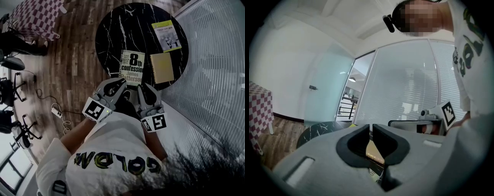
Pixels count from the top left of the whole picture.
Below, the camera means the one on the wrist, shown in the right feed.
Input: is the spot at pixel (406, 52) more distant from the lens than the spot at pixel (331, 82)
Write 1 for yes and 0 for no.
Output: 0
Input: Let me check the distance from the spot at pixel (414, 110) to the spot at pixel (326, 56). Use m. Leave out the unit.
Output: 2.129
Input: How far is the spot at pixel (348, 113) from where the picture was taken (m)? Leave out the unit.
Output: 2.501
